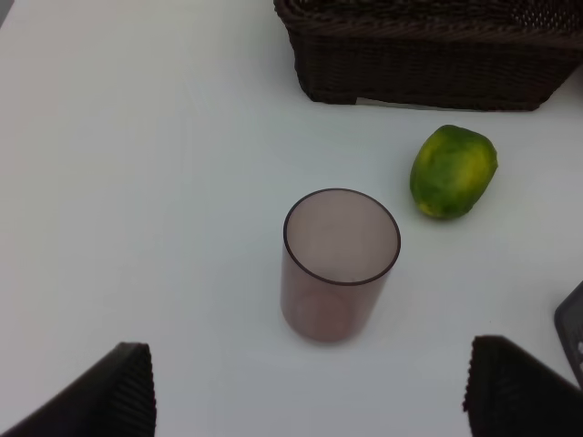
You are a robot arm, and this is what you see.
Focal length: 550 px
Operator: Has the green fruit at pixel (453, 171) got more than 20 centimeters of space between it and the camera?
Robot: yes
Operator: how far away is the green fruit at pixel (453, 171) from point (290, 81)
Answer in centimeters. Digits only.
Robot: 20.5
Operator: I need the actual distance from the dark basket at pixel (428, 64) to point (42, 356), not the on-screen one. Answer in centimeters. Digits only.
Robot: 38.3
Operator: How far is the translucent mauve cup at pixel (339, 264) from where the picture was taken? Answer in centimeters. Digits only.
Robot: 38.6
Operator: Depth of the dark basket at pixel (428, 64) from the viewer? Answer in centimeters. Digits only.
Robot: 48.8
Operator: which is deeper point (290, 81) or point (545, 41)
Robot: point (290, 81)
